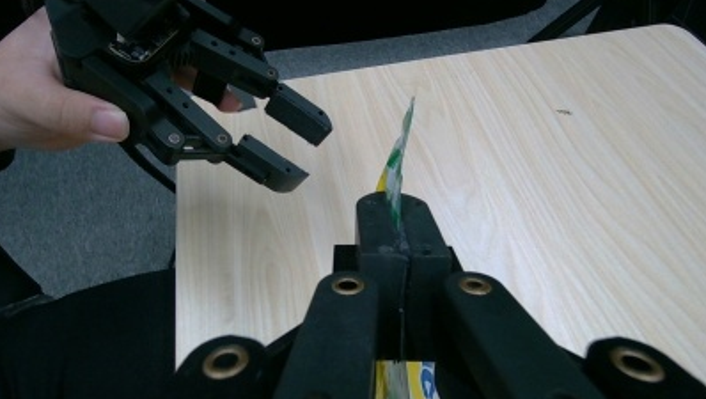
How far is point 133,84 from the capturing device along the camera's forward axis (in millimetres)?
180

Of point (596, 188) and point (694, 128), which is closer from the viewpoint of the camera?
point (596, 188)

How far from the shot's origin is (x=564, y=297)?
28.4cm

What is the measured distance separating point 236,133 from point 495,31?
1.299m

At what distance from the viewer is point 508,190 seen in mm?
335

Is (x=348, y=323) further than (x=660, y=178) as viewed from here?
No

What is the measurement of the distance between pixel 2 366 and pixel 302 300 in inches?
10.16

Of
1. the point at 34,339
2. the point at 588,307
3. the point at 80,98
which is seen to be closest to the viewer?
the point at 80,98

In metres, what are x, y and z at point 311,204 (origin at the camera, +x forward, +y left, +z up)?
(0.327, 0.035, -0.005)

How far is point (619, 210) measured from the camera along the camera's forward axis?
12.79 inches

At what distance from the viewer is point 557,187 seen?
33.7 centimetres

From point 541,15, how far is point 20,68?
1.639 m

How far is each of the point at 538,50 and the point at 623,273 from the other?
27.0 cm

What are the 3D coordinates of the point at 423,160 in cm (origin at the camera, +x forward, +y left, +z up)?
(35.3, -6.4, 3.6)

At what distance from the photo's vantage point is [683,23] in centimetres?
114.1

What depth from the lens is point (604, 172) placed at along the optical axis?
0.346 meters

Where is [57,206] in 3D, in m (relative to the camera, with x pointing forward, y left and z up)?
(1.045, 0.806, -0.020)

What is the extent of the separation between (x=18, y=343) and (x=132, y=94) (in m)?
0.294

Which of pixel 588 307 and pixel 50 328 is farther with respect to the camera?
pixel 50 328

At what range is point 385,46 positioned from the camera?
1.325 meters

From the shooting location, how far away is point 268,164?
20.2 cm

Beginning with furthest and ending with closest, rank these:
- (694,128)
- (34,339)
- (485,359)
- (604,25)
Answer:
(604,25) > (694,128) > (34,339) > (485,359)

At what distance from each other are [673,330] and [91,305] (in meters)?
0.478
